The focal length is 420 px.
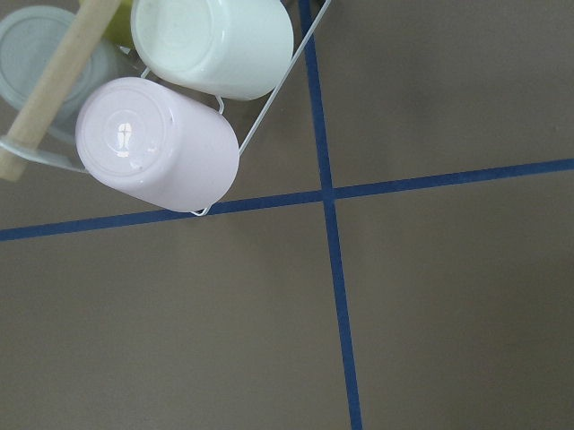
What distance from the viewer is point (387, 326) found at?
0.370m

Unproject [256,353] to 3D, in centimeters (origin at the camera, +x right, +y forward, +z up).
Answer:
(-2.8, 37.3, -12.2)

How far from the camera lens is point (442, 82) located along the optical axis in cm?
36.5

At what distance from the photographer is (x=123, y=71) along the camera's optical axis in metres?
0.239

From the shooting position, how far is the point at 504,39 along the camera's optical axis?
364mm

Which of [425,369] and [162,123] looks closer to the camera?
[162,123]

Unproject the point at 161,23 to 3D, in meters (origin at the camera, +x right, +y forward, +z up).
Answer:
(-0.064, 0.214, 0.100)

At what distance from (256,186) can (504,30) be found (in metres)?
0.257

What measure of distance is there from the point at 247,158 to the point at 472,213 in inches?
8.01

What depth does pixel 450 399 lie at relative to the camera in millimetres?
371

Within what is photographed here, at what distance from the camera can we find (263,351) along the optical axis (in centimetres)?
37.3

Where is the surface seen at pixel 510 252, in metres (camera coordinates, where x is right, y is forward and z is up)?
(0.197, 0.368, -0.031)

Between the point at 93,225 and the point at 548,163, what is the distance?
1.331 feet

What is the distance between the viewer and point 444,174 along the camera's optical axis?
367 millimetres

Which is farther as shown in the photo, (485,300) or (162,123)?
(485,300)

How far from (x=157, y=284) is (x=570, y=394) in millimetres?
383

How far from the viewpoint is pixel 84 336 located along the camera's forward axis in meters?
0.374

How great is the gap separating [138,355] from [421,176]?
0.298 meters

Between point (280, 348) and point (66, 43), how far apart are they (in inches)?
11.14

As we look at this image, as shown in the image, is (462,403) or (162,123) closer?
(162,123)

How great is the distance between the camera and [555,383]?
37.0 cm
